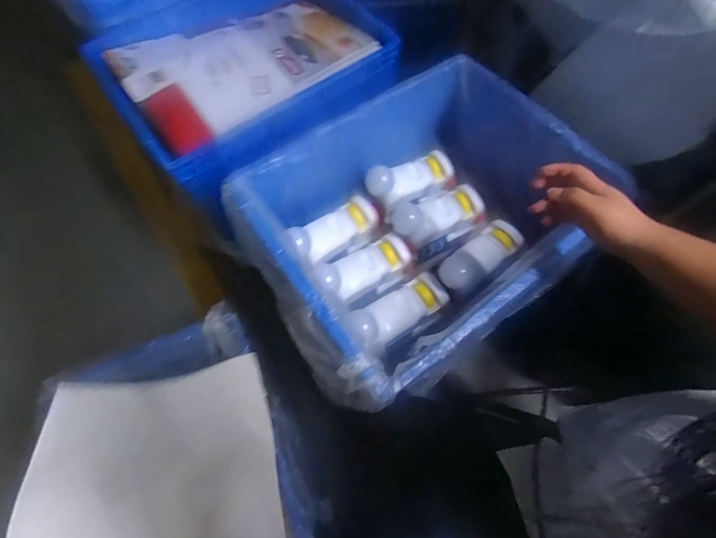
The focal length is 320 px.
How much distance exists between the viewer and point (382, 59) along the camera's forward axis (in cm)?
64.8

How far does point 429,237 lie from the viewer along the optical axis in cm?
68.3

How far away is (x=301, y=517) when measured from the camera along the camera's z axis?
589mm

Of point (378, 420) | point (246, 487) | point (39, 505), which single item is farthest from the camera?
point (378, 420)

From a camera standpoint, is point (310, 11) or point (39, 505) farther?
point (310, 11)

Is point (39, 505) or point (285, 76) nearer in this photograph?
point (39, 505)

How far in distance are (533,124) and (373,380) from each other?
0.534 m

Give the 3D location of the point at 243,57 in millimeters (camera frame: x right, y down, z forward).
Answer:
(-235, -435, 661)

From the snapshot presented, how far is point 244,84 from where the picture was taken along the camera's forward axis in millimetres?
636

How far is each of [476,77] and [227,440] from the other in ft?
2.809

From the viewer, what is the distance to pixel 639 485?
0.221m

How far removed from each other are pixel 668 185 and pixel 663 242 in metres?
0.259

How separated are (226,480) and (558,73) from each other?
1072 millimetres

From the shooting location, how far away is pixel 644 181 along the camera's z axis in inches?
20.46

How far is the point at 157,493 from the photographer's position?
20.76 inches

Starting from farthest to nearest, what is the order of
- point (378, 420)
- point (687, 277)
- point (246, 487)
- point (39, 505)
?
point (378, 420) > point (246, 487) > point (39, 505) > point (687, 277)

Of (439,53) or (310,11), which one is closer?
(310,11)

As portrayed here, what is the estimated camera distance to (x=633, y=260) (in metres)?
0.363

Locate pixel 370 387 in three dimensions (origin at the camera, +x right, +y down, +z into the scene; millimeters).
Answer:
(15, 144, 389)

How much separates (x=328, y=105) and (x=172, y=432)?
0.687 m

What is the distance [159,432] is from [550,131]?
2.894ft

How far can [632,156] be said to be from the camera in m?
0.707

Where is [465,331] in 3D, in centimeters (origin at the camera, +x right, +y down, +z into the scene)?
(13.9, 8.0, 41.5)
